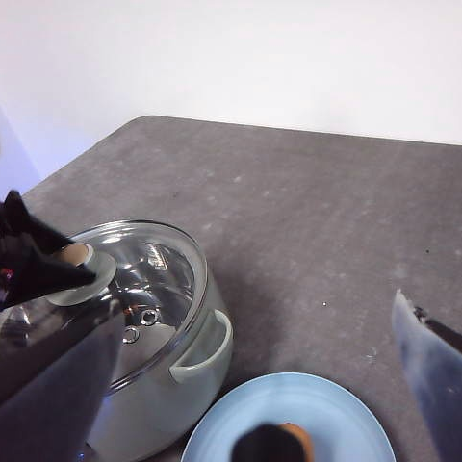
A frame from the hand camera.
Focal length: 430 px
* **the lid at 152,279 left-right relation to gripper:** left
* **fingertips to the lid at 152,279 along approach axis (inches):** 14.4
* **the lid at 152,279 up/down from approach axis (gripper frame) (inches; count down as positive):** 7.1
